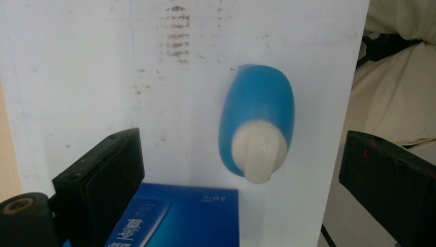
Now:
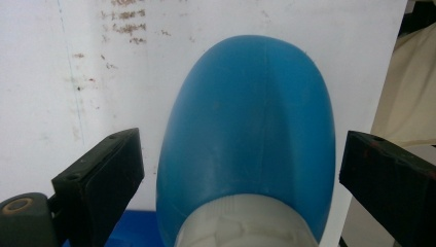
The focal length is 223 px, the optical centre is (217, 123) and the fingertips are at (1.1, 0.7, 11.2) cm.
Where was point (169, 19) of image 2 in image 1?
[204, 48]
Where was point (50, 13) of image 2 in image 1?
[126, 43]
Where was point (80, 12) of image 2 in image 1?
[146, 42]
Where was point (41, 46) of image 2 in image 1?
[117, 64]
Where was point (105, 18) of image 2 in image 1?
[162, 46]
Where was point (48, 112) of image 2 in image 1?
[115, 109]
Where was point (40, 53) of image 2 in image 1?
[115, 68]
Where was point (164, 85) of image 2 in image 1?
[197, 92]
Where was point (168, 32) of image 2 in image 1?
[203, 56]
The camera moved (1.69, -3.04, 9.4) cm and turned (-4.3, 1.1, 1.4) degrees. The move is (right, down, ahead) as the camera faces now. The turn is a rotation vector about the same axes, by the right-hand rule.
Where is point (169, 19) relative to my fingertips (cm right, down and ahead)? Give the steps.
Match in image 1: (204, 48)
Lens distortion: small
Corrected for the turn = (204, 48) rotated by (4.3, -1.1, -1.4) degrees = (197, 29)
Shift in x = 197 - 169 = 28 px
Pixels from centre = 197 - 217 = -20 px
Depth = (focal length * move right - pixels from centre * move ahead) / shift = (223 * 1.69 - (-20) * 9.4) / 28 = (376.87 - (-188)) / 28 = 564.87 / 28 = 20.2 cm
Right of the camera = (x - centre x) * depth / focal length = (169 - 217) * 20.2 / 223 = -4.3 cm
Down from the camera = (y - centre y) * depth / focal length = (19 - 123) * 20.2 / 223 = -9.4 cm
Offset = (right, down, depth) - fingertips = (-4.3, -9.4, 20.2) - (1.1, 0.7, 11.2) = (-5.4, -10.1, 9.0) cm
Would closing now pinch that exact spot? no
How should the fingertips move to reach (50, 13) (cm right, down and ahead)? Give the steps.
Match in image 1: (126, 43)
Lens distortion: small
Corrected for the turn = (126, 43) rotated by (4.3, -1.1, -1.4) degrees = (116, 25)
Shift in x = 116 - 50 = 66 px
Pixels from centre = 116 - 217 = -101 px
Depth = (focal length * move right - pixels from centre * move ahead) / shift = (223 * 1.69 - (-101) * 9.4) / 66 = (376.87 - (-949.4)) / 66 = 1326.27 / 66 = 20.1 cm
Right of the camera ~ -15.1 cm
Down from the camera ~ -10.1 cm
Offset = (right, down, depth) - fingertips = (-15.1, -10.1, 20.1) - (1.1, 0.7, 11.2) = (-16.2, -10.8, 8.9) cm
Would closing now pinch that exact spot? no
